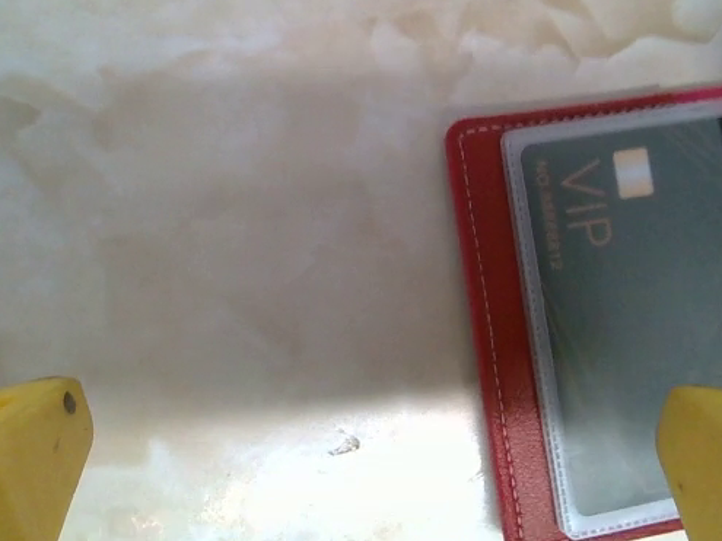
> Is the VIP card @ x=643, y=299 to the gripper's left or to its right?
From what I can see, right.
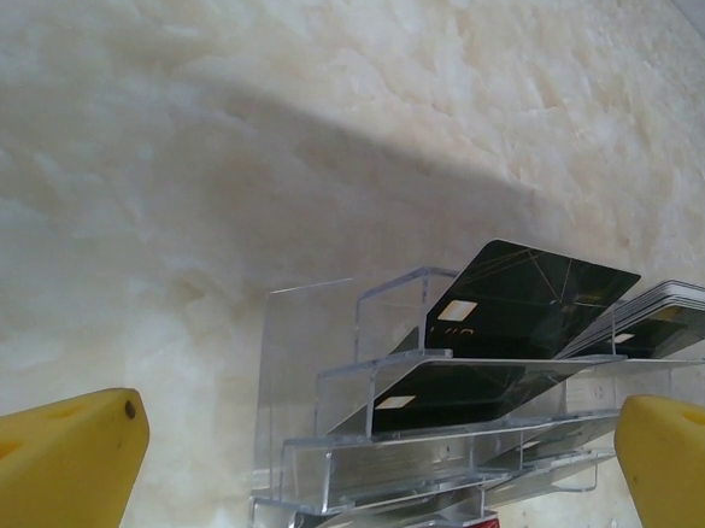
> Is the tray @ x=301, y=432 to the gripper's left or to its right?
From what I can see, left.
